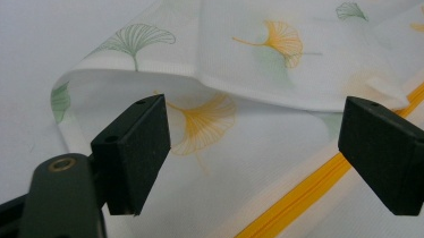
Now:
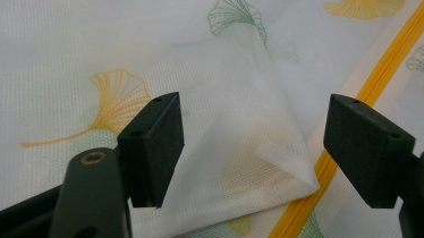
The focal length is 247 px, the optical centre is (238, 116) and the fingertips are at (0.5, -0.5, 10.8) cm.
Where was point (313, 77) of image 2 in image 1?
[401, 59]
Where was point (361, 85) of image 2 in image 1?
out of view
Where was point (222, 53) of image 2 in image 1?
[345, 29]
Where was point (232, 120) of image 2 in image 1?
[350, 63]
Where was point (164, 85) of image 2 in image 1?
[309, 37]
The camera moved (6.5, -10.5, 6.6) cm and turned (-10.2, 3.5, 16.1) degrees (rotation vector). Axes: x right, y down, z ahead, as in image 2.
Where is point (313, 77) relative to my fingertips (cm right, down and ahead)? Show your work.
In image 1: (401, 59)
Lens distortion: small
Corrected for the turn = (401, 59) rotated by (10.2, -3.5, -16.1) degrees = (363, -30)
Disparity in y = -30 - 77 = -107 px
Pixels from centre = -30 - 116 = -146 px
Depth = (focal length * move down - pixels from centre * move ahead) / disparity = (247 * (-10.5) - (-146) * 6.6) / (-107) = (-2593.5 - (-963.6)) / (-107) = -1629.9 / (-107) = 15.2 cm
Right of the camera = (x - centre x) * depth / focal length = (313 - 238) * 15.2 / 247 = 4.6 cm
Down from the camera = (y - centre y) * depth / focal length = (77 - 116) * 15.2 / 247 = -2.4 cm
Offset = (right, down, depth) - fingertips = (4.6, -2.4, 15.2) - (0.5, -0.5, 10.8) = (4.1, -1.9, 4.4) cm
If I closed now, would that point be between the fingertips? no
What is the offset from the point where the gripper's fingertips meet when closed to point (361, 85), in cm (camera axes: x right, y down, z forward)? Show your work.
In image 1: out of view, so can't triangulate
Depth ≈ 14.3 cm
Right of the camera = (x - centre x) * depth / focal length = (361 - 238) * 14.3 / 247 = 7.1 cm
Down from the camera = (y - centre y) * depth / focal length = (85 - 116) * 14.3 / 247 = -1.8 cm
Offset = (right, down, depth) - fingertips = (7.1, -1.8, 14.3) - (0.5, -0.5, 10.8) = (6.6, -1.3, 3.5) cm
If I closed now, would that point be between the fingertips? no
